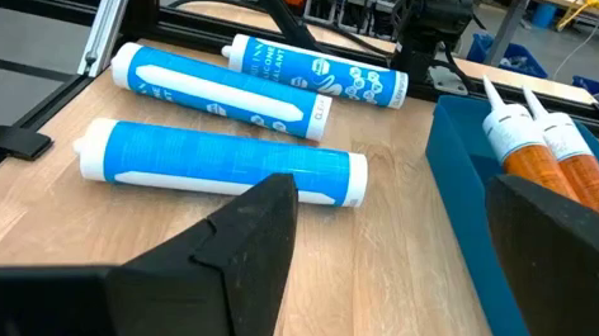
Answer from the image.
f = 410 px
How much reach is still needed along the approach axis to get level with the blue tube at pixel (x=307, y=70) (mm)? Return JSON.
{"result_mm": 374}
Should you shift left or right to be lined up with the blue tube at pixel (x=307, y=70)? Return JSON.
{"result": "left"}
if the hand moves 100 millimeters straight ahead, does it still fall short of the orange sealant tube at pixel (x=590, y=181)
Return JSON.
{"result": true}
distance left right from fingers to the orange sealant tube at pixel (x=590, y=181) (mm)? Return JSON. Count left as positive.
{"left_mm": -193}
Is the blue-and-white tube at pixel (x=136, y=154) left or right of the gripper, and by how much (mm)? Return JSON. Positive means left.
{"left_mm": 167}
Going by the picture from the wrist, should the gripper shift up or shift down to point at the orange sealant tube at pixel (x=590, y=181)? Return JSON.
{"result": "down"}
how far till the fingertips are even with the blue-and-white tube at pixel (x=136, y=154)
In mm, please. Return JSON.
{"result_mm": 173}
